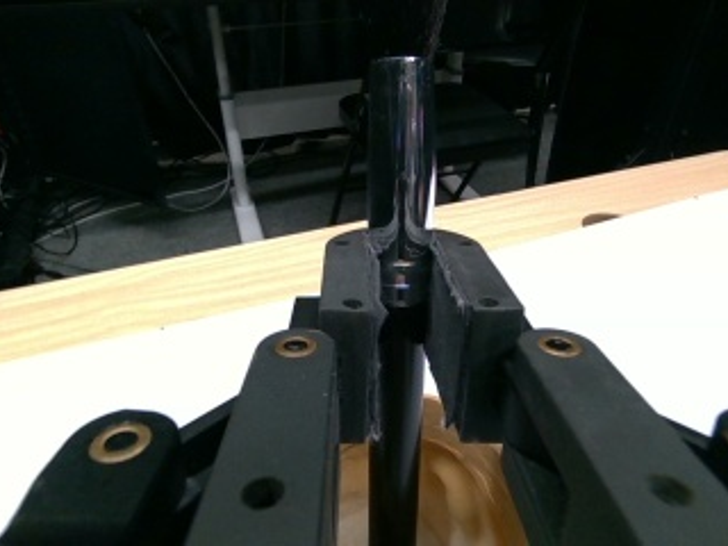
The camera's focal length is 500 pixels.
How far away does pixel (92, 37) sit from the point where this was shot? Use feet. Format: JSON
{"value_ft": 4.1}
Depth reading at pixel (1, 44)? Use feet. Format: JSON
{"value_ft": 4.4}
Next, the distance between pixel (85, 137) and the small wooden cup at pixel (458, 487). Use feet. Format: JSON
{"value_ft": 5.3}
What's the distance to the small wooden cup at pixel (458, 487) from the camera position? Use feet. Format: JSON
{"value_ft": 0.5}
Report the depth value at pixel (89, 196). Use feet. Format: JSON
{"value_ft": 5.4}
